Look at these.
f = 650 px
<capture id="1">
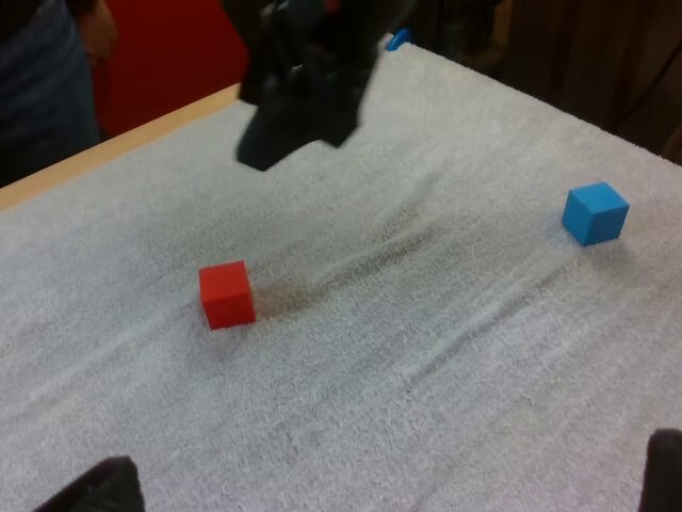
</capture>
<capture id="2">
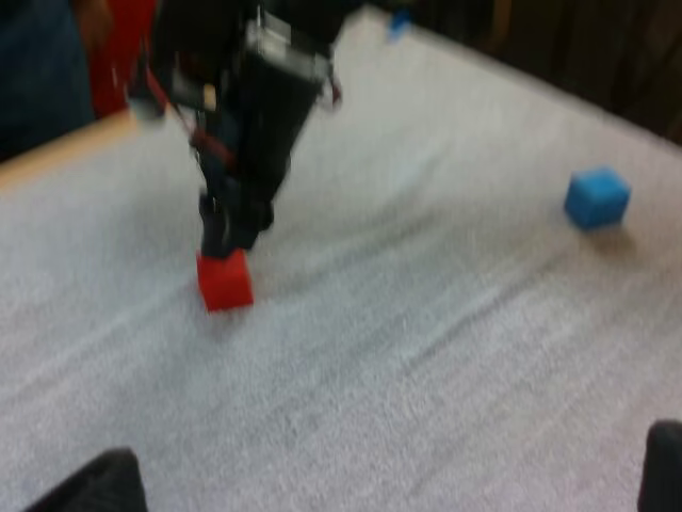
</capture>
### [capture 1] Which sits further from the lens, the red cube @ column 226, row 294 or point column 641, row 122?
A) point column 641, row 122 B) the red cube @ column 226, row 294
A

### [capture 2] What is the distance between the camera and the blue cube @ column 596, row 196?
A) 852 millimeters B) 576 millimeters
B

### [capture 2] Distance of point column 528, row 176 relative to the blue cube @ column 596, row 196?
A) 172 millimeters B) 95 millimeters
B

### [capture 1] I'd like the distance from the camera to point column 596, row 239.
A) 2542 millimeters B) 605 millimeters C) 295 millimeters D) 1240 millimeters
B

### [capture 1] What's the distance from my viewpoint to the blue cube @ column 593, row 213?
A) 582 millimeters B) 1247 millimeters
A

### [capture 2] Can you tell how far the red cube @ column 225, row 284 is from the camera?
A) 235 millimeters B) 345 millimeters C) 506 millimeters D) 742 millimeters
C

